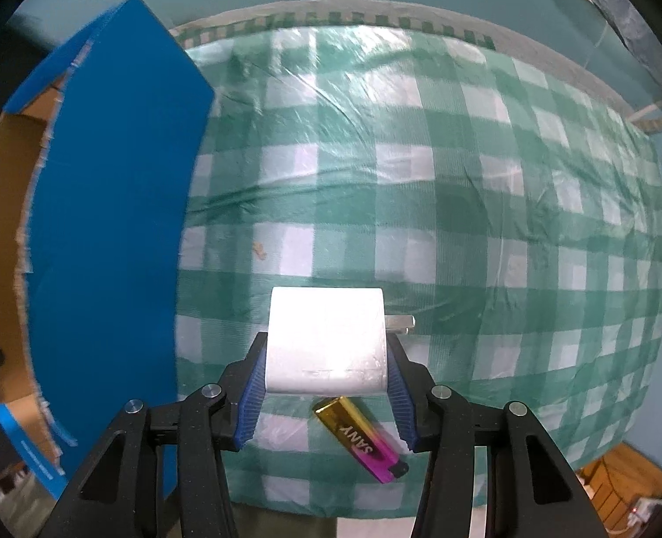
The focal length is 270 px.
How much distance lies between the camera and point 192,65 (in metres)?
0.12

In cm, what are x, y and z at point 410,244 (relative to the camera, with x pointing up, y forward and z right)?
(1.4, 14.6, 4.4)

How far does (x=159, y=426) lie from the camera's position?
0.194 feet

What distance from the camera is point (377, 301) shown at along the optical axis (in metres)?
0.11

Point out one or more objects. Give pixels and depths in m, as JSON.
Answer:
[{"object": "green checked cloth", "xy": [469, 207], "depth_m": 0.143}, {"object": "white plug charger", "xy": [326, 341], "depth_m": 0.103}]

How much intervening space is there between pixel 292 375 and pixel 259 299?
0.06 meters

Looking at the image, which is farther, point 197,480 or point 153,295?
point 153,295

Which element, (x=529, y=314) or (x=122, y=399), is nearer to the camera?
(x=122, y=399)

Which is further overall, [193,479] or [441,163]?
[441,163]

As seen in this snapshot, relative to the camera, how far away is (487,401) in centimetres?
14.1

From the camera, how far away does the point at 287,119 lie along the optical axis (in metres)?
0.15

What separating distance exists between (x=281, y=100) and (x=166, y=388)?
20.3cm

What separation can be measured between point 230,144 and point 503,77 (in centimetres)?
21.3

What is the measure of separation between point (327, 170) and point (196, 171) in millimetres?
86

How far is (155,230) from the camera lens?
0.409 ft

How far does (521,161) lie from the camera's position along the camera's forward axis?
14.0 cm

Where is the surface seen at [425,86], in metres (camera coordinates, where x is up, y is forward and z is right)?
(0.123, 0.144, 0.064)

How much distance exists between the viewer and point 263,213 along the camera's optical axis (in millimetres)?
151
